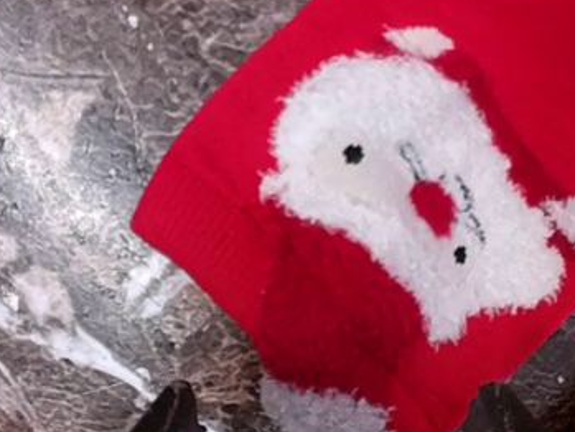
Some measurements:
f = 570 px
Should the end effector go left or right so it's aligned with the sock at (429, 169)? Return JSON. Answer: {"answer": "right"}
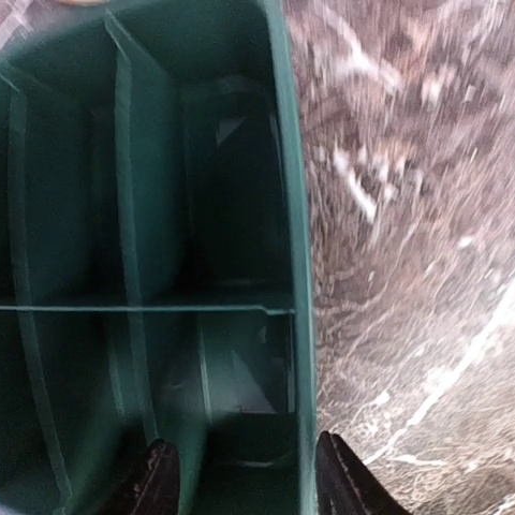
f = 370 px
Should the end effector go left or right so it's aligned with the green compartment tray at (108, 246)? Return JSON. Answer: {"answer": "left"}
